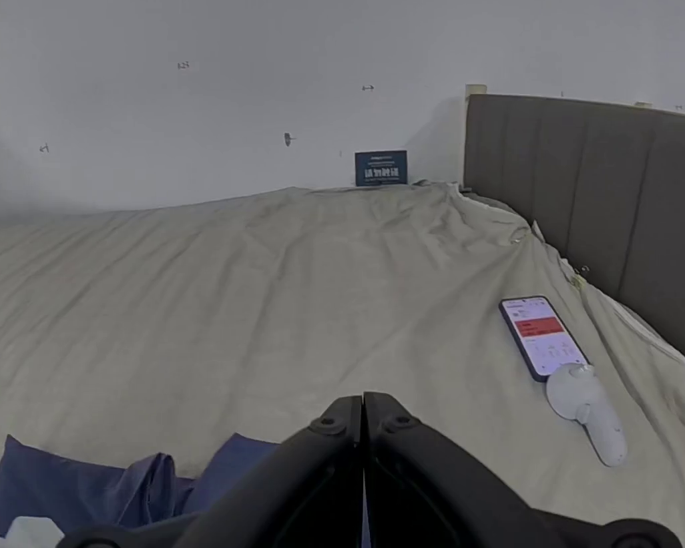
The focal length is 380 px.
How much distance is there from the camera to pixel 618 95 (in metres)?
1.137

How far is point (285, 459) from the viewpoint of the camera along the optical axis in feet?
0.250

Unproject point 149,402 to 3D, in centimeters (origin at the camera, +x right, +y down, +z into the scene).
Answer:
(-23.5, 16.0, 41.2)

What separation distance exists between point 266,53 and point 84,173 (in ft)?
2.652

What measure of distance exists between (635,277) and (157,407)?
2.114 ft

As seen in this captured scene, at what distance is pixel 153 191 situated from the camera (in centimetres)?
123.5

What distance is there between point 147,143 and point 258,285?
0.867 m

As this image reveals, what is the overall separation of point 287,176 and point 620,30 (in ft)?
4.747

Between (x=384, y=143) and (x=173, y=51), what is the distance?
785 mm

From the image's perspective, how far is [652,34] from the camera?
1.003 m

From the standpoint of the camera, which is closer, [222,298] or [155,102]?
[222,298]

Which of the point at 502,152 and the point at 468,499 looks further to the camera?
the point at 502,152

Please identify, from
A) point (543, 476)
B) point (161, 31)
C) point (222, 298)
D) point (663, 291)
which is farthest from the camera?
point (161, 31)

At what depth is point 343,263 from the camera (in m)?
0.707

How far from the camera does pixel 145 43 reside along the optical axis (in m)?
1.006

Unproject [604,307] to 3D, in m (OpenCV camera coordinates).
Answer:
(0.370, 0.056, 0.455)

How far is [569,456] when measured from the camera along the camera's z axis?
0.307 metres

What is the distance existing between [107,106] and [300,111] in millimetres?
701

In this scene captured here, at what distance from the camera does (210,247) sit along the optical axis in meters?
0.810

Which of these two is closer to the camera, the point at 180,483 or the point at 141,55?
the point at 180,483

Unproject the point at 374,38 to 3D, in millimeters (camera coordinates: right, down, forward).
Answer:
(95, -753, 1058)

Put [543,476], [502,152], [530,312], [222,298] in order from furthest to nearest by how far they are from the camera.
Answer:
1. [502,152]
2. [222,298]
3. [530,312]
4. [543,476]

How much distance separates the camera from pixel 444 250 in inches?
28.00
